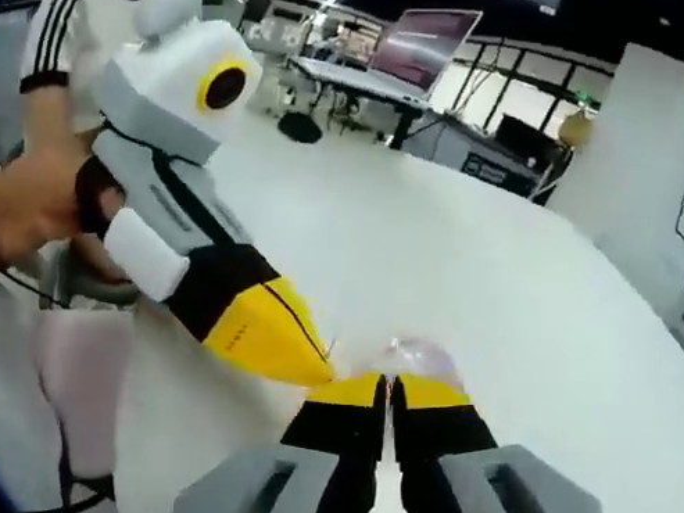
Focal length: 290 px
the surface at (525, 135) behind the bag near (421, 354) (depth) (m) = 2.36
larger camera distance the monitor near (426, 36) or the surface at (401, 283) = monitor near (426, 36)
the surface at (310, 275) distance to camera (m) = 0.23
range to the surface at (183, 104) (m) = 0.10
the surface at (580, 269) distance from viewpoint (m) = 0.50
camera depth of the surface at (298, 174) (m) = 0.38
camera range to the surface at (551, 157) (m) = 2.03
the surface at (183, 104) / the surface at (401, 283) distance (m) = 0.22
